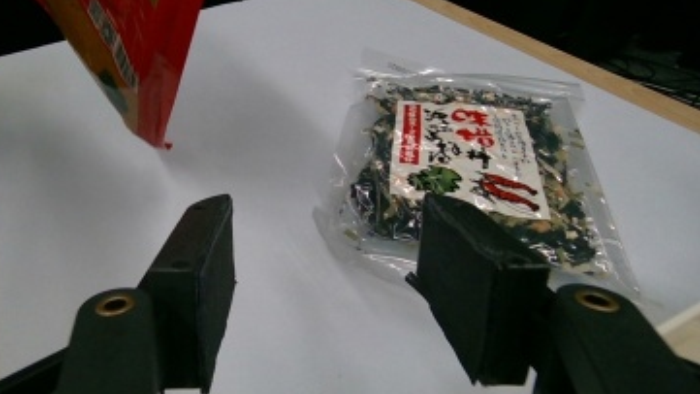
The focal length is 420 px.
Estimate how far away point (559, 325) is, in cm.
6.5
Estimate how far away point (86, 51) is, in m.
0.251
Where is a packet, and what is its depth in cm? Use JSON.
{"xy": [123, 6], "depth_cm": 20.8}
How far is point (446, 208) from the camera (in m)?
0.092
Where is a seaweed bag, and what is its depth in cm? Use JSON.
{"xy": [466, 136], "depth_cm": 31.1}
